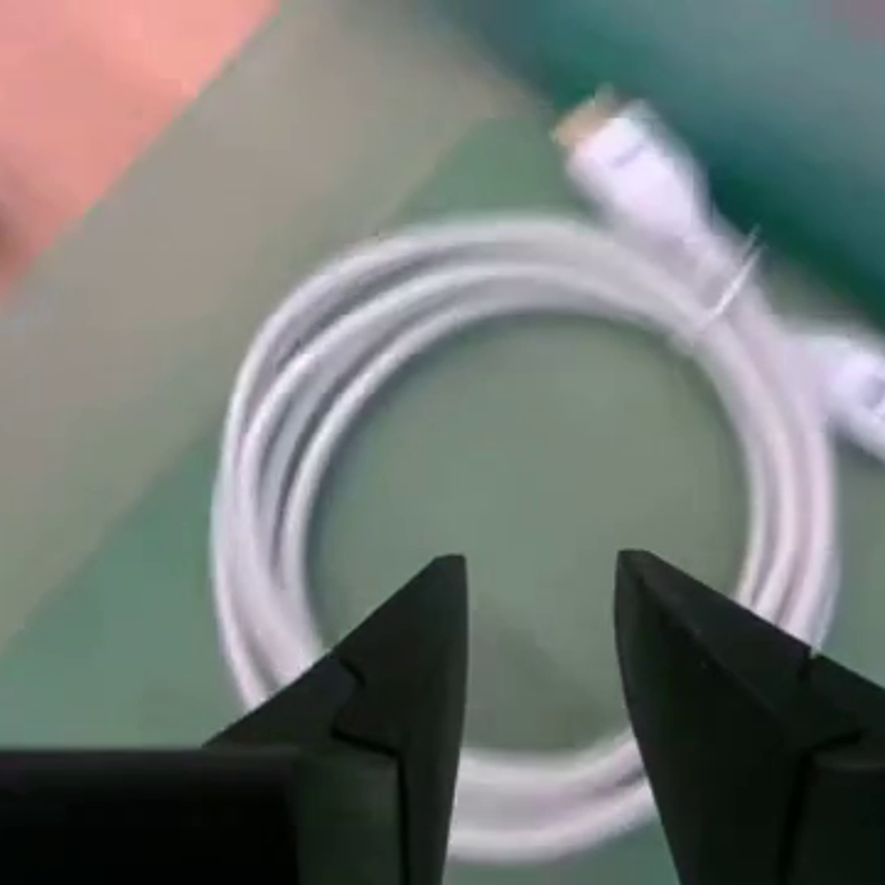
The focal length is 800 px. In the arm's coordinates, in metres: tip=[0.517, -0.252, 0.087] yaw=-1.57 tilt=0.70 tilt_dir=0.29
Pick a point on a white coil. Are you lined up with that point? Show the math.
White coil: at (261, 421)
Where the gripper would land if it went straight down: (584, 628)
Offset right in the image ≈ -0.072 m
Offset up in the image ≈ 0.047 m
Image right, in the arm's axes = (cos(yaw), sin(yaw)) = (cos(-1.57), sin(-1.57)) = (0.001, -1.000)
Image up, in the arm's axes = (-sin(yaw), cos(yaw)) = (1.000, 0.001)
Move = offset right × image right + offset up × image up = -0.072 × (0.001, -1.000) + 0.047 × (1.000, 0.001) = (0.047, 0.072) m
New position = tip + move = (0.517, -0.252) + (0.047, 0.072) = (0.564, -0.180) m
Distance to move = √(0.047² + 0.072²) = 0.086 m
Lined up (within 0.02 m)? 0.086 ≥ 0.02, so no
